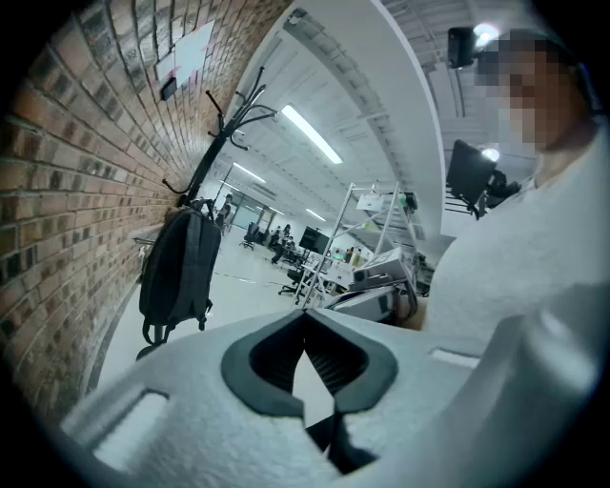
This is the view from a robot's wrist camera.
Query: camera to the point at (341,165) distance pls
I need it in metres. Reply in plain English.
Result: Seen from the camera, the point at (341,165) lies at a depth of 2.80 m.
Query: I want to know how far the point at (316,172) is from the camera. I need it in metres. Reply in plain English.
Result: In camera coordinates, the point at (316,172) has a depth of 3.53 m.
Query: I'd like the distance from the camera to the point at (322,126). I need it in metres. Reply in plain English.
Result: As far as I can tell, the point at (322,126) is 1.96 m from the camera.
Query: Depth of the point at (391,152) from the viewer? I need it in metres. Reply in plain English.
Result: Along the camera's viewing axis, the point at (391,152) is 1.88 m out.
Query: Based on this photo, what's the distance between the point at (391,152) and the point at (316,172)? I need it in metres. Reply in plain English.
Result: From the point at (391,152) to the point at (316,172) it is 2.00 m.
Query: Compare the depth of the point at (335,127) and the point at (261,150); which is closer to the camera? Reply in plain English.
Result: Of the point at (261,150) and the point at (335,127), the one nearer the lens is the point at (335,127).
